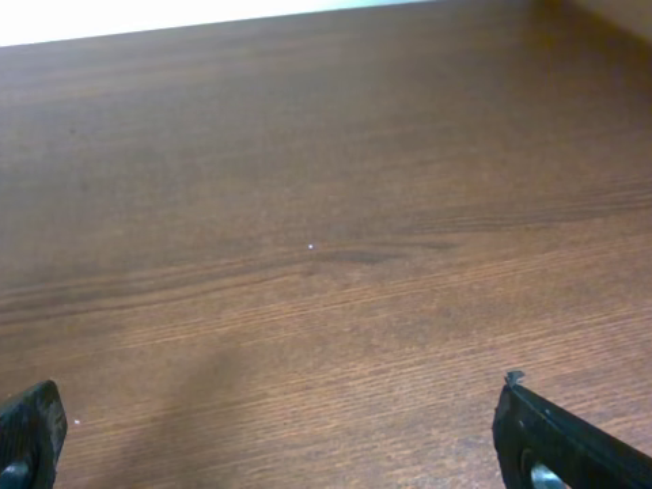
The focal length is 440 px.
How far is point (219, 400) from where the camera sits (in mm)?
222

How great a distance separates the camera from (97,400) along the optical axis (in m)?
0.216

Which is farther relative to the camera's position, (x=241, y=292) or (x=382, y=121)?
(x=382, y=121)

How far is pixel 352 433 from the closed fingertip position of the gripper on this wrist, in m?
0.138

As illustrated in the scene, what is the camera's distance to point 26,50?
47.4 cm

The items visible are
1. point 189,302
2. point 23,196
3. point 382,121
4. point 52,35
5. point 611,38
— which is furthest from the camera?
point 611,38

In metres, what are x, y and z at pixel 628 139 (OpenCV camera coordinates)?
(0.261, -0.092, 0.410)

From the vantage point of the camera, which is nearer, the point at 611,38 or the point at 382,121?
the point at 382,121

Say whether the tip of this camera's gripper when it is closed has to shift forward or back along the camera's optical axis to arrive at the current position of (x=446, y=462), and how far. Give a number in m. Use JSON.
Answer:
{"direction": "forward", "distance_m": 0.118}

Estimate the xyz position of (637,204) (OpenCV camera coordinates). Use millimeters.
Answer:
(229, -30, 350)

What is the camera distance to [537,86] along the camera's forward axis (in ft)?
1.539

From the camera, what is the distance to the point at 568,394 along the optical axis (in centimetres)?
24.1

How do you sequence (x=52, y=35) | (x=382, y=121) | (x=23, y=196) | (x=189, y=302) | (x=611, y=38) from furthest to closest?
(x=611, y=38) → (x=52, y=35) → (x=382, y=121) → (x=23, y=196) → (x=189, y=302)

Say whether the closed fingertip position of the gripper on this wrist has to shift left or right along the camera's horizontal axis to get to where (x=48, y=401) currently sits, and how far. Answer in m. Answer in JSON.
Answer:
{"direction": "left", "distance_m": 0.046}

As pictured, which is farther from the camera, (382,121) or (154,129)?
(382,121)

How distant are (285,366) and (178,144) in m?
0.225

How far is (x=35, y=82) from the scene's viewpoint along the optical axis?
427 mm

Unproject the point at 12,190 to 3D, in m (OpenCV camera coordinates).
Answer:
(-0.243, -0.042, 0.316)

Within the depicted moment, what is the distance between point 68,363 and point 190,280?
0.083m

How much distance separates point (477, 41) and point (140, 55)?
393 mm

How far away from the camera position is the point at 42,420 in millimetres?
81

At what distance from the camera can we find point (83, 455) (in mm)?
197

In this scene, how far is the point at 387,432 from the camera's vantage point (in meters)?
0.219

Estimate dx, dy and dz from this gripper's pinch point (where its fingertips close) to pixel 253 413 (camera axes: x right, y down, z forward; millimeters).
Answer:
(-27, 51, 125)

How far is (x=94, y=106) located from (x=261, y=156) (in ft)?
0.601

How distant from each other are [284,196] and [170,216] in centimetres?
8.5

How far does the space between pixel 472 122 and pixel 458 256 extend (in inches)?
6.67
